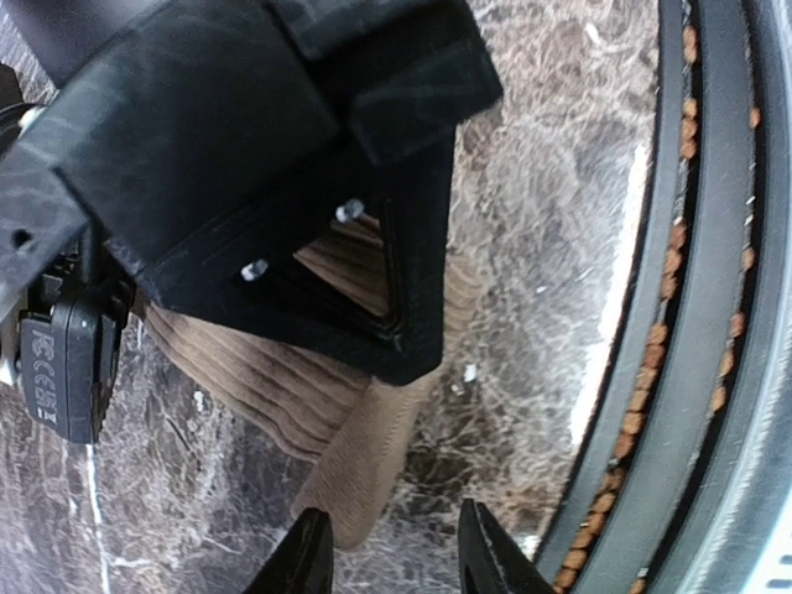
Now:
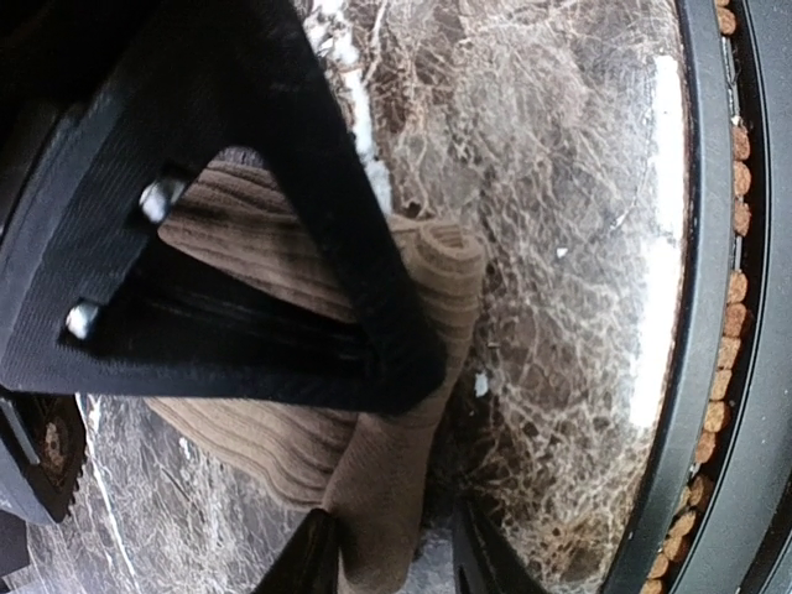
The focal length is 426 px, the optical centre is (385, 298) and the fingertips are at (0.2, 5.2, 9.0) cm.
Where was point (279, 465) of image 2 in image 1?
[290, 418]
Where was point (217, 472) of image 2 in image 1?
[227, 424]
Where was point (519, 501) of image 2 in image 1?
[484, 465]
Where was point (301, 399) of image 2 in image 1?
[349, 358]
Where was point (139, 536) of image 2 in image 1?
[118, 483]
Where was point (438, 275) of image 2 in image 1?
[455, 292]
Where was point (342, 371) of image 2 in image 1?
[381, 344]
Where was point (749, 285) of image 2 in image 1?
[668, 333]
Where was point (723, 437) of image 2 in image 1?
[637, 439]
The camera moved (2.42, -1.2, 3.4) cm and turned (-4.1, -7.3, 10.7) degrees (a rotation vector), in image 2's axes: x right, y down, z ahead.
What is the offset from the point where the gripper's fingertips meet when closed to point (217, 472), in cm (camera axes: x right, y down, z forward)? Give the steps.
Match in image 1: (227, 424)
Lens distortion: too large to triangulate
Estimated depth ≈ 12.6 cm
Right of the camera ≈ -5.6 cm
Down from the camera ≈ 5.8 cm
From the fingertips = (right, down, depth) − fingertips = (-5.6, 5.8, 12.6) − (0.2, 5.2, 9.0) = (-5.8, 0.6, 3.6) cm
Between the fingers? no
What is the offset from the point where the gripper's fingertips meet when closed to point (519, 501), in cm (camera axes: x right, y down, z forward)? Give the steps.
Match in image 1: (484, 465)
Lens distortion: too large to triangulate
Estimated depth ≈ 9.0 cm
Right of the camera ≈ 3.2 cm
Down from the camera ≈ 4.8 cm
From the fingertips = (right, down, depth) − fingertips = (3.2, 4.8, 9.0) − (0.2, 5.2, 9.0) = (3.0, -0.4, 0.0) cm
Between the fingers? maybe
